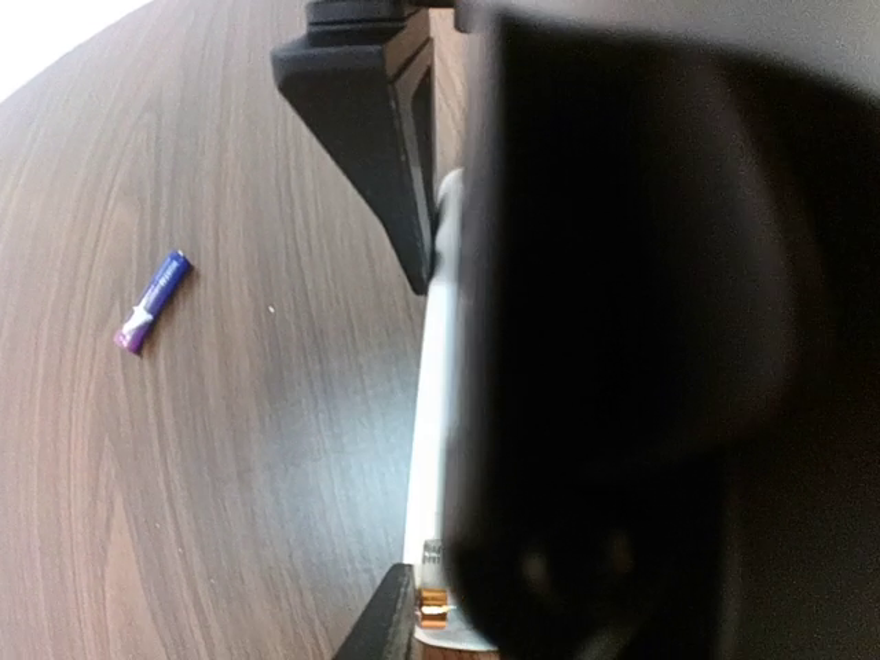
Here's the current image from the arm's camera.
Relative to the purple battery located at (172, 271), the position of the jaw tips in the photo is lower.
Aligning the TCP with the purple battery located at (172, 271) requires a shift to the left.
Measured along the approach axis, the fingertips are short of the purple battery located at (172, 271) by 8.8 centimetres.
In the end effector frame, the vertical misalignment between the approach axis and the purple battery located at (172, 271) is 4.8 centimetres up.
